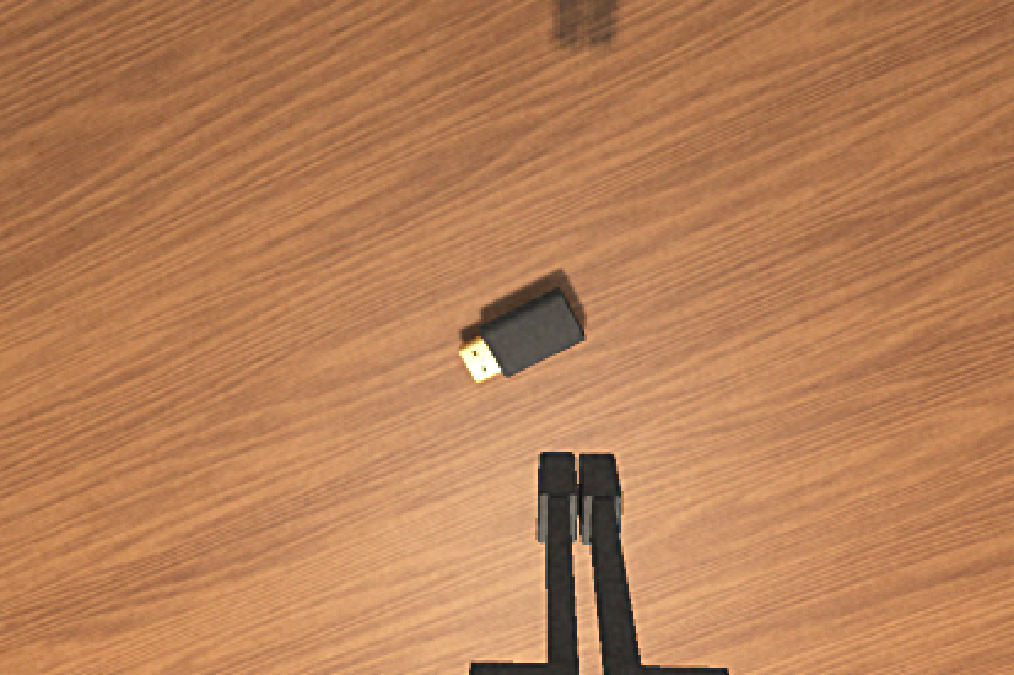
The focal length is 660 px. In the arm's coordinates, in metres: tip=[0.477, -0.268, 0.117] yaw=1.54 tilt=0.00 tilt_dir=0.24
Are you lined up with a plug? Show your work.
Plug: pixel (524, 337)
Going straight down, the gripper lands at: (564, 328)
Error right in the picture ≈ -0.015 m
Error up in the picture ≈ -0.003 m
Picture right, in the arm's axes = (cos(yaw), sin(yaw)) = (cos(1.54), sin(1.54)) = (0.031, 1.000)
Picture up, in the arm's axes = (-sin(yaw), cos(yaw)) = (-1.000, 0.031)
Move = error right × picture right + error up × picture up = -0.015 × (0.031, 1.000) + (-0.003) × (-1.000, 0.031) = (0.003, -0.015) m
New position = tip + move = (0.477, -0.268) + (0.003, -0.015) = (0.480, -0.283) m
Length of the move = √(0.003² + (-0.015)²) = 0.015 m
Lined up (within 0.02 m)? 0.015 < 0.02, so yes
